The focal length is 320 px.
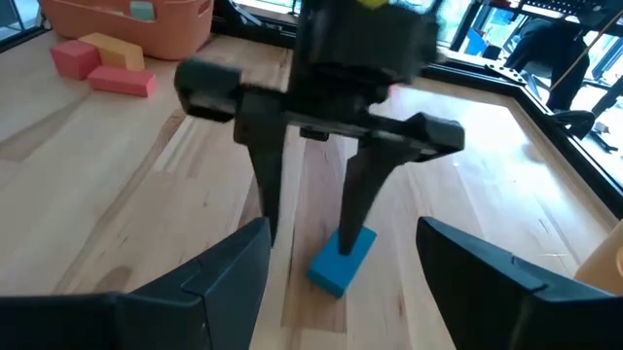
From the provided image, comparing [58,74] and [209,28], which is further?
[209,28]

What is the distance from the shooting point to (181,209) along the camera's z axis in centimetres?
25.2

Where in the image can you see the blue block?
(343, 260)

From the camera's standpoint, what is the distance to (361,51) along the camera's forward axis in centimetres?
14.2

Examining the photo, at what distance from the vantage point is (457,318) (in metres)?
0.08

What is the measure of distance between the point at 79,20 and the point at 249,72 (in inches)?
8.20

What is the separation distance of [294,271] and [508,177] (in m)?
0.29

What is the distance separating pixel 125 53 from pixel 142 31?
0.154ft

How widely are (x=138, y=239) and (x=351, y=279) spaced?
0.15 m

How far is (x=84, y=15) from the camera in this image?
0.38 metres

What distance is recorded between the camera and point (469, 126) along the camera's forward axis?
45.4 cm

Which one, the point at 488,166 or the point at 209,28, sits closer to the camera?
the point at 488,166

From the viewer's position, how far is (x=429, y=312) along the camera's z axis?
0.752ft

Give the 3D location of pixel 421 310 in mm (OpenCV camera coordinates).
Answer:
(75, 98, 229)

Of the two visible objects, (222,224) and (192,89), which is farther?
(222,224)

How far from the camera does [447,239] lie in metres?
0.09

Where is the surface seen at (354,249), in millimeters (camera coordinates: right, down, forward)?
(27, 55, 238)

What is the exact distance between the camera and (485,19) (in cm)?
255.7
